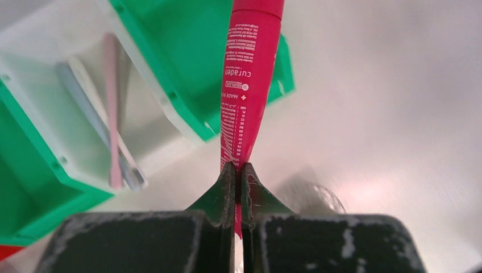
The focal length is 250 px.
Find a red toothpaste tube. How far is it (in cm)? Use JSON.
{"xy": [255, 22], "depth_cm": 12.4}
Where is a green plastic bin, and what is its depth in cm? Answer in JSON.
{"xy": [42, 196], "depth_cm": 30.7}
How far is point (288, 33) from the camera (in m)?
0.30
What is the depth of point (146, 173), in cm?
26.8
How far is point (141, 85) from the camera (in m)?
0.30
